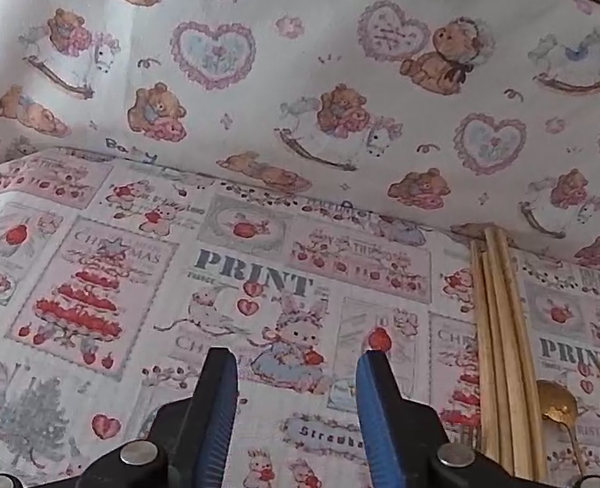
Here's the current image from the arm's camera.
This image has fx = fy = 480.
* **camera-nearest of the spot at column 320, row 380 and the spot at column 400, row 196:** the spot at column 320, row 380
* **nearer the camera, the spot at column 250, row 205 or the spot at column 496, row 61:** the spot at column 496, row 61
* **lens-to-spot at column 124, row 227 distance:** 22.0 cm
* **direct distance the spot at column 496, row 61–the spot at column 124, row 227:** 18.5 cm
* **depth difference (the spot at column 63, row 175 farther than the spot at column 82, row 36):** 4.5 cm
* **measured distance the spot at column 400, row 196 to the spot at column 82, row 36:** 17.3 cm
